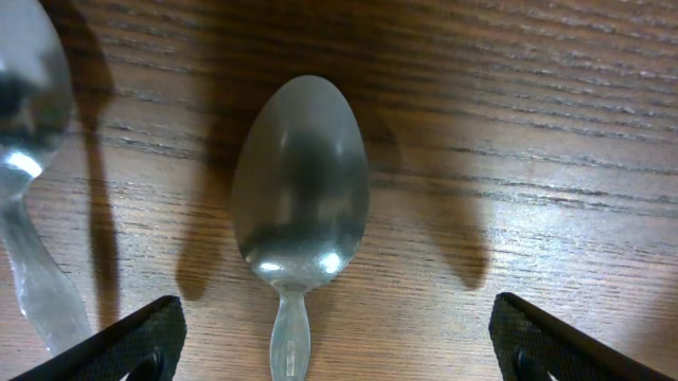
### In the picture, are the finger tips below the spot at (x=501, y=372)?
no

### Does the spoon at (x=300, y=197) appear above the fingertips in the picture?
yes

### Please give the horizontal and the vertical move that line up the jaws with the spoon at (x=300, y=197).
0.7 cm left, then 4.0 cm up

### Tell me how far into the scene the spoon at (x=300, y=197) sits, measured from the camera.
~7.1 cm

